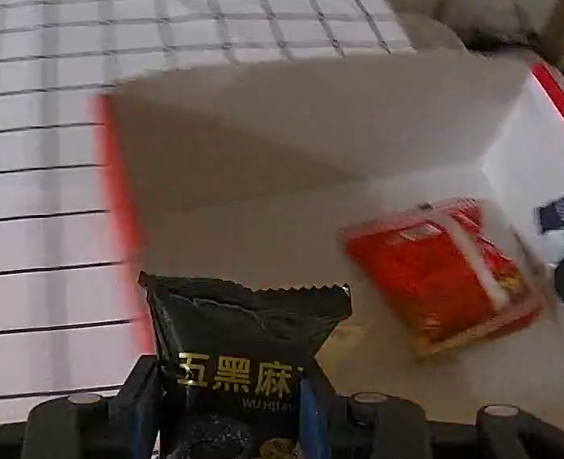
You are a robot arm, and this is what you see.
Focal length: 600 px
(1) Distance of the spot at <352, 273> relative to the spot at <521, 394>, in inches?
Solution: 5.3 inches
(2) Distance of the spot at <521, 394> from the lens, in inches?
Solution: 13.7 inches
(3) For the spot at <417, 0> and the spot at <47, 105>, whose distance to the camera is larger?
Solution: the spot at <417, 0>
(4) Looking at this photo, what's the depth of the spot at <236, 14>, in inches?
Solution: 19.8 inches
